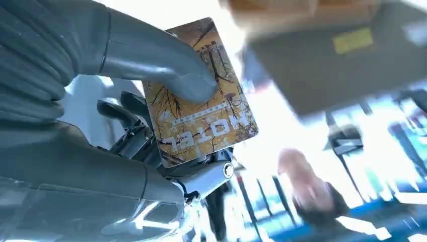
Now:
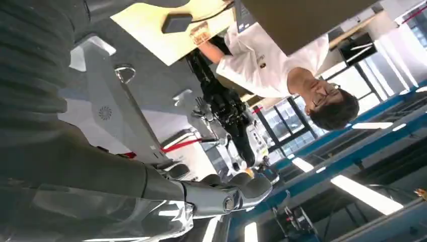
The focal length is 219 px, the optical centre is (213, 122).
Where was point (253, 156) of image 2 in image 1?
[226, 232]
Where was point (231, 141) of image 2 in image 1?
[205, 208]
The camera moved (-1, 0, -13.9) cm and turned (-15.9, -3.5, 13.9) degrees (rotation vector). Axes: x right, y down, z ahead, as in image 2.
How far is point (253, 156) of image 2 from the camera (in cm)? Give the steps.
Match in image 1: (226, 232)
Lens distortion: small
Without the rotation = (226, 232) rotated by (15.9, 3.5, -13.9) degrees = (255, 158)
Disparity in x = 255 - 253 = 2 px, too small to triangulate
Estimated depth ≈ 217.5 cm
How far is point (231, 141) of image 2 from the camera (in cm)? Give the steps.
Match in image 1: (205, 208)
Lens distortion: small
Without the rotation = (205, 208) rotated by (15.9, 3.5, -13.9) degrees = (231, 142)
Disparity in y = 142 - 141 = 1 px, too small to triangulate
Estimated depth ≈ 218.4 cm
